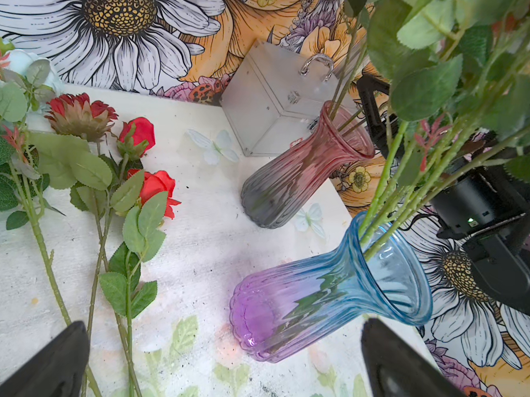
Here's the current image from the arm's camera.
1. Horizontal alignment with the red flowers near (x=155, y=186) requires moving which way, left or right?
Left.
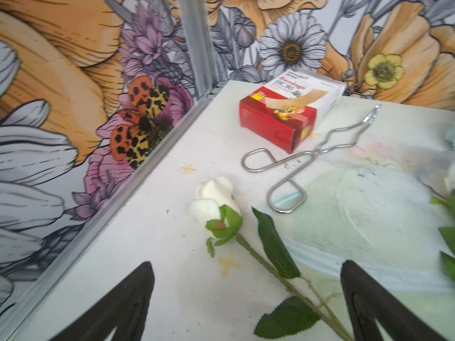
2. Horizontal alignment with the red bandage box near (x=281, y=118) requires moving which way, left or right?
Right.
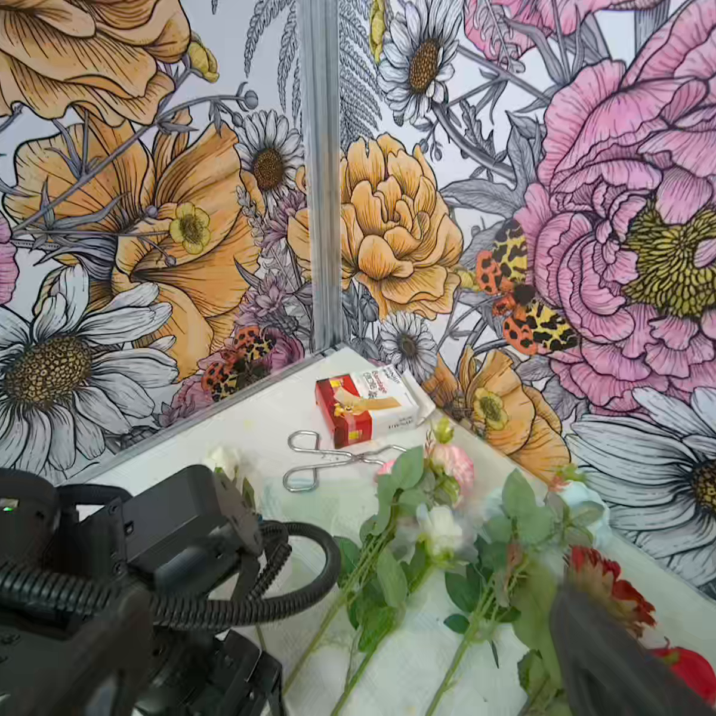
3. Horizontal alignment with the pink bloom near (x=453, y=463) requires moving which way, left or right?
Right.
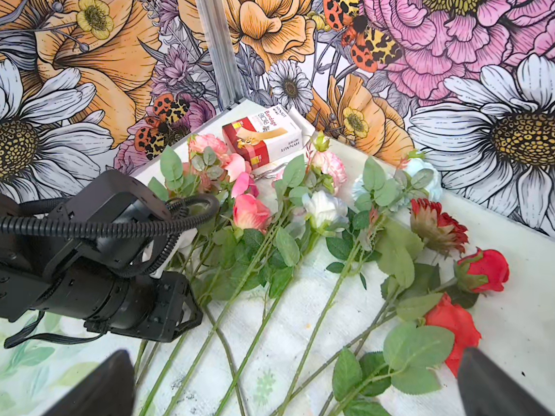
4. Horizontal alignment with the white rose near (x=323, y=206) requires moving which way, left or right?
Right.
